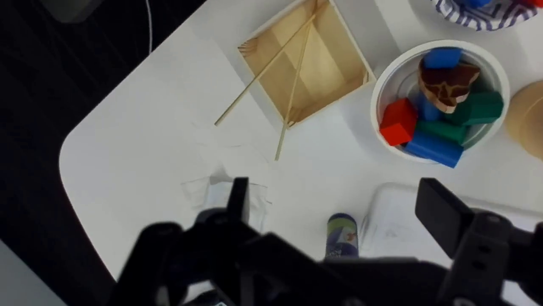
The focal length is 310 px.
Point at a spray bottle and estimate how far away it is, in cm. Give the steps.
Position in the image: (342, 238)
Edge pixels: (326, 235), (357, 235)
Span in the image = 357 - 326 = 31 px
True span ≈ 4.9 cm
Depth = focal length × true span / span in the image = 310 × 4.9 / 31 = 49.0 cm
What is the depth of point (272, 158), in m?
0.520
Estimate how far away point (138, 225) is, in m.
0.651
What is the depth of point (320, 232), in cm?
56.4
